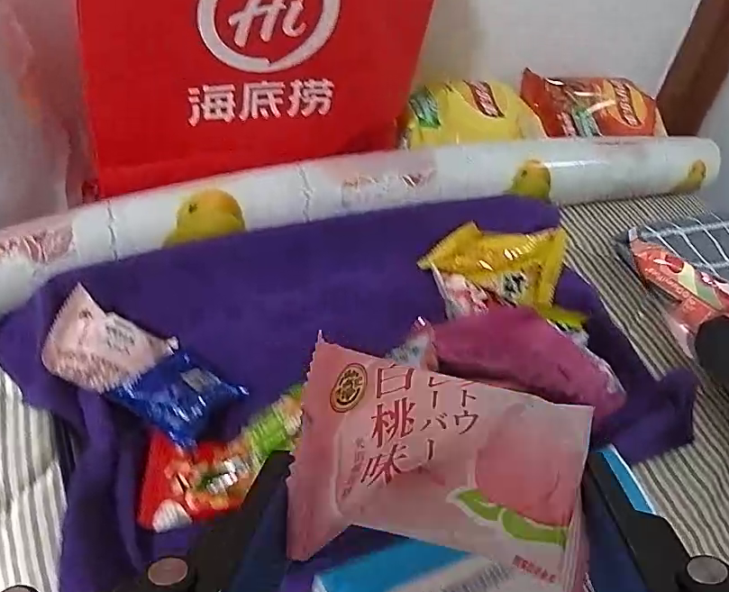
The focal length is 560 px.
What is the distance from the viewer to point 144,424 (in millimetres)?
260

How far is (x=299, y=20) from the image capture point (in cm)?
30.4

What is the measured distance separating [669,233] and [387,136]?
0.252 meters

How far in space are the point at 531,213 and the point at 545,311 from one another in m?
0.103

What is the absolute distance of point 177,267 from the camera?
31.8 centimetres

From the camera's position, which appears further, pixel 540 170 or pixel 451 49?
pixel 451 49

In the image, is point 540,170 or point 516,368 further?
point 540,170

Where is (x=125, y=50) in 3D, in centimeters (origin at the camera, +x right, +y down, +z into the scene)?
(-14.2, -14.2, 27.7)

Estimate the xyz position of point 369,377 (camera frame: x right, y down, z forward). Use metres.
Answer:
(0.001, 0.017, 0.112)

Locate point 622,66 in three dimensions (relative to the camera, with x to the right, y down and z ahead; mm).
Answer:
(317, -298, 603)

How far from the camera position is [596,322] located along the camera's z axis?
337 millimetres

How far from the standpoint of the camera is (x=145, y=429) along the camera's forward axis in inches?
10.17

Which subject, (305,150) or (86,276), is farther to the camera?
(305,150)

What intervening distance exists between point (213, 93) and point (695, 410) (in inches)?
15.51

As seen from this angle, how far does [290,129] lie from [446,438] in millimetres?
307

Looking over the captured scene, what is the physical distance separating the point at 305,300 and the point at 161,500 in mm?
157

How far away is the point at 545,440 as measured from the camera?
0.333 feet

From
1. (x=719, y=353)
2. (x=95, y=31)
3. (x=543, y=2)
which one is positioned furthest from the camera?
(x=543, y=2)

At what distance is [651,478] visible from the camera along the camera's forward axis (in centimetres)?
29.8

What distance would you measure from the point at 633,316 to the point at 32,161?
44.6cm

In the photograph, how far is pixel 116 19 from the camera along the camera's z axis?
0.260 meters

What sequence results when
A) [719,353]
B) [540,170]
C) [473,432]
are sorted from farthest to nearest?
[540,170]
[719,353]
[473,432]

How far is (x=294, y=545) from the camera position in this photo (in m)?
0.103
